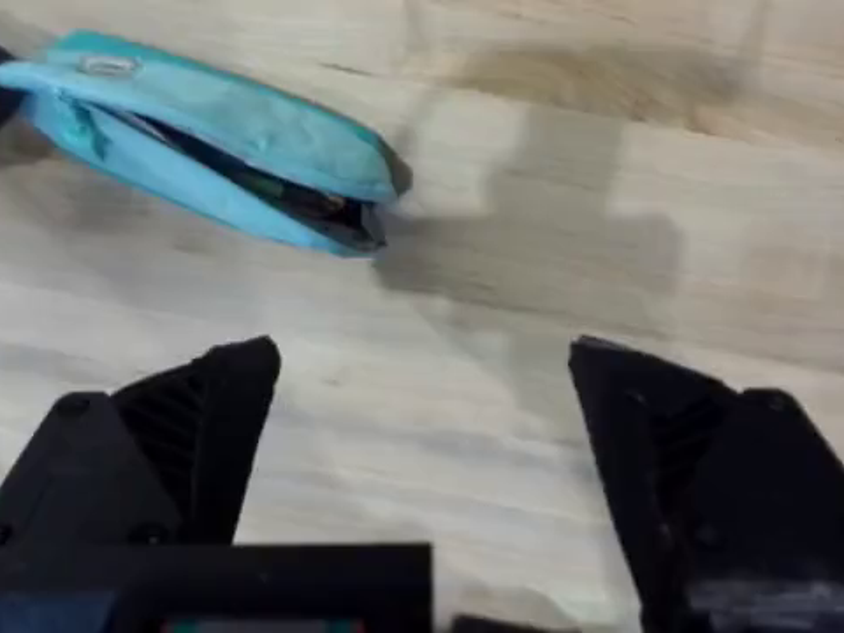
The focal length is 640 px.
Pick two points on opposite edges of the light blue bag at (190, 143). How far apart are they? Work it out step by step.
True size ≈ 8.1 cm
Edge pixels: (169, 197), (219, 71)
Apparent size = √((219 - 169)² + (197 - 71)²) = 136 px
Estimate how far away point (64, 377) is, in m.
0.473
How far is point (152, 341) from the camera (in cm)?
46.2
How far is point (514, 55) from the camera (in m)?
0.396
